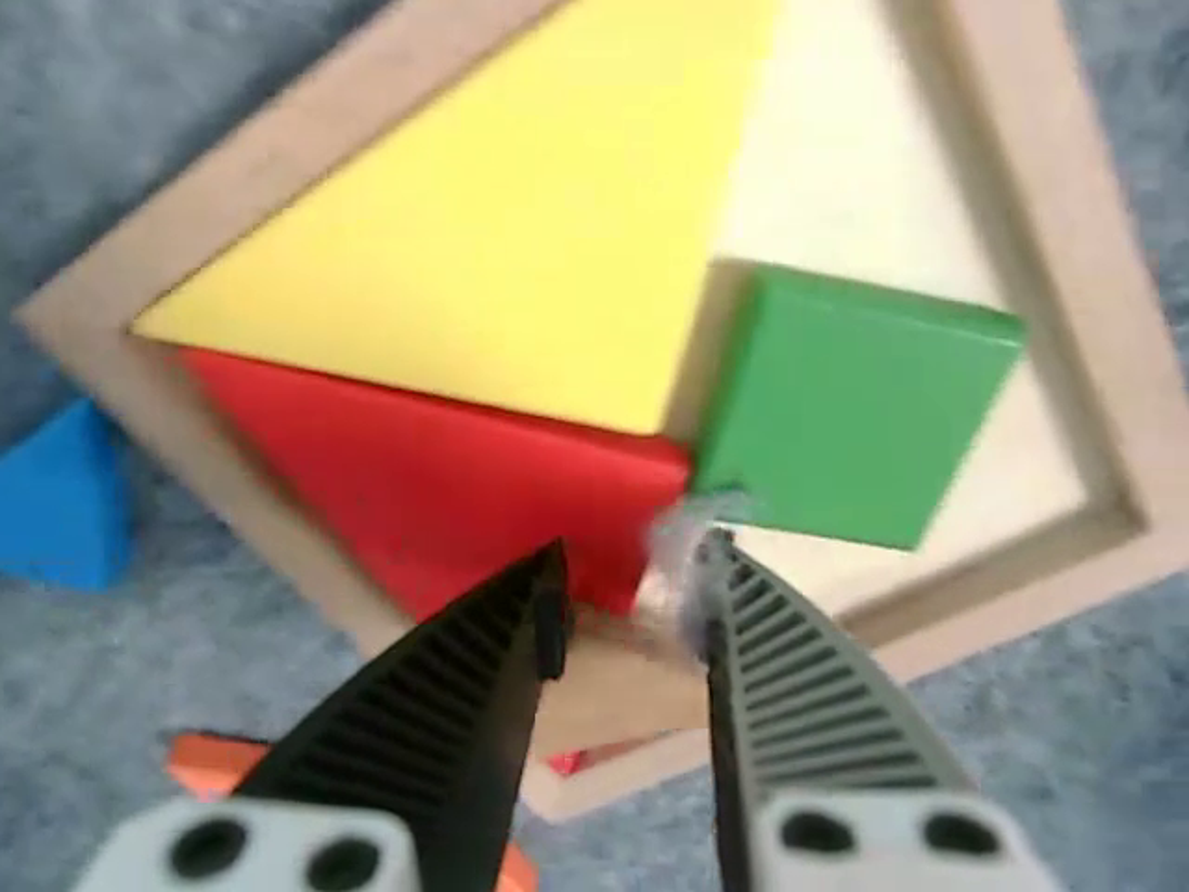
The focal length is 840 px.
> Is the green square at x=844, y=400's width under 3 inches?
Yes
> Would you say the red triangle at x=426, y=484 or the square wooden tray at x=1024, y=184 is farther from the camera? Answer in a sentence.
The red triangle is the farther one.
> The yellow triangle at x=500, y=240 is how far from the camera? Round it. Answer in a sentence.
That's 4 inches.
